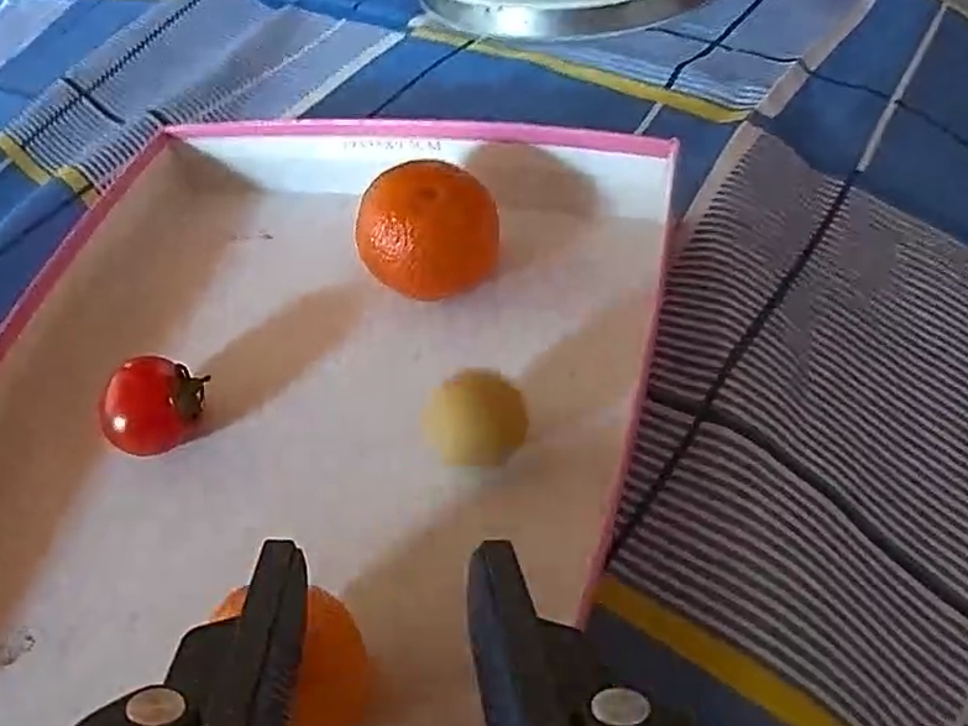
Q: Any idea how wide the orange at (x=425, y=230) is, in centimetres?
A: Maybe 3.9 cm.
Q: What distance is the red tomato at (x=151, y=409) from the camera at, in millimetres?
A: The camera is 196 mm from the red tomato at (x=151, y=409).
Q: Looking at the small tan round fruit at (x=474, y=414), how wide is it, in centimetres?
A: It measures about 2.4 cm.
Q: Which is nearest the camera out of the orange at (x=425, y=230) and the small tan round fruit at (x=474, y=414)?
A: That would be the small tan round fruit.
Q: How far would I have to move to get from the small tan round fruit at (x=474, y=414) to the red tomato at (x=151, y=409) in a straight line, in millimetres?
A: Around 87 mm, point to point.
